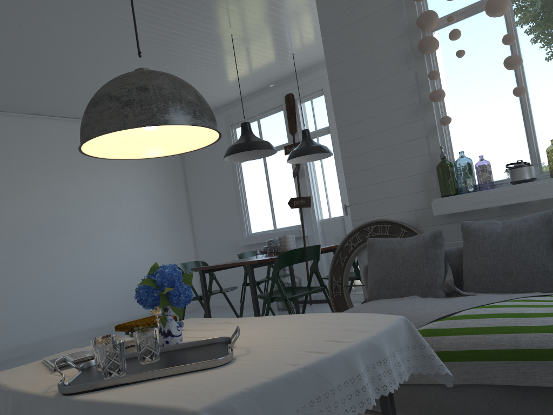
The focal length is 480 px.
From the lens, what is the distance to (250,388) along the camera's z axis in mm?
1307

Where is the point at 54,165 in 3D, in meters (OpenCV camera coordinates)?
(-3.62, -0.83, 7.82)

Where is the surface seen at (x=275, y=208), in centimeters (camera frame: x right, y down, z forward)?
(-1, -13, 832)

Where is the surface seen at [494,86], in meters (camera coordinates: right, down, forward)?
(1.67, -1.00, 3.68)

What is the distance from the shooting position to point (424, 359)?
193 centimetres

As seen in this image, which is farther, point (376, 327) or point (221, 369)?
point (376, 327)

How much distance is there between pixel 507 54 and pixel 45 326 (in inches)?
279

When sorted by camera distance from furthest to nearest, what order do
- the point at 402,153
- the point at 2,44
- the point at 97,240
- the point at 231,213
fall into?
1. the point at 231,213
2. the point at 97,240
3. the point at 2,44
4. the point at 402,153

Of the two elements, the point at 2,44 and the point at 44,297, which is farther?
the point at 44,297

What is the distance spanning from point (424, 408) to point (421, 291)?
0.95 meters

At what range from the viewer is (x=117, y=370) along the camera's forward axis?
160cm

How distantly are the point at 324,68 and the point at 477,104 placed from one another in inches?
157

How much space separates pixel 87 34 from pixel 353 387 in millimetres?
5125

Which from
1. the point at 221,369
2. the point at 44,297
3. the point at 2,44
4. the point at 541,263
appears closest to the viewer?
the point at 221,369

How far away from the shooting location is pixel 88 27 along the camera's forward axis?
5.18 m

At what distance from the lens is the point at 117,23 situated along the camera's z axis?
518 centimetres

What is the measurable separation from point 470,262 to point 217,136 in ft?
6.71

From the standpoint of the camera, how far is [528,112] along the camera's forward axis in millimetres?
3523

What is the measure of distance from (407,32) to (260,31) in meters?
2.42

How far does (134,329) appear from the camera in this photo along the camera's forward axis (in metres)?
2.54

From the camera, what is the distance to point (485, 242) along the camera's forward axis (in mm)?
3219

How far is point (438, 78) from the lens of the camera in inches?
149

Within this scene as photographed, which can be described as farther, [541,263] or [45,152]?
[45,152]
